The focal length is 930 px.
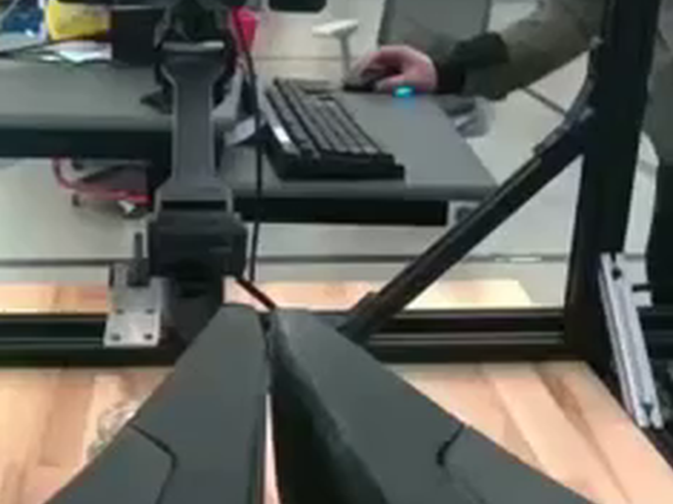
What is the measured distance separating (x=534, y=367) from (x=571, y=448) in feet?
0.308

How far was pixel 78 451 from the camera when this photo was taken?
0.612 m

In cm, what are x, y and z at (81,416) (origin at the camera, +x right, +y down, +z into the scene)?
(-18.0, 11.6, 64.1)

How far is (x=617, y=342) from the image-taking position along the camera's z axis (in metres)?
0.766

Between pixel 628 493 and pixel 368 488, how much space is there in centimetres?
60.6

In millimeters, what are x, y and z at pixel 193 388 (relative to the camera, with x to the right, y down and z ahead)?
(-13, 12, 82)

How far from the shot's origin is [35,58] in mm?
1269

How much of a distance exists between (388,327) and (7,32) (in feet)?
2.978

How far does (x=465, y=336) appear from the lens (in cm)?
77.7

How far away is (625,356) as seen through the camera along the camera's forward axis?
0.757 m

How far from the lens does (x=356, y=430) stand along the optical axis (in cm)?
7.6

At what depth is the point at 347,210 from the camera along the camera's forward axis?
3.512 feet

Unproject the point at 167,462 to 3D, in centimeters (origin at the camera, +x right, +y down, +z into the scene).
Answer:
(-1.3, 1.5, 6.8)

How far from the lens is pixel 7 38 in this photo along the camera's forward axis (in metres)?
1.352

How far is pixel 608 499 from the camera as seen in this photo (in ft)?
2.065
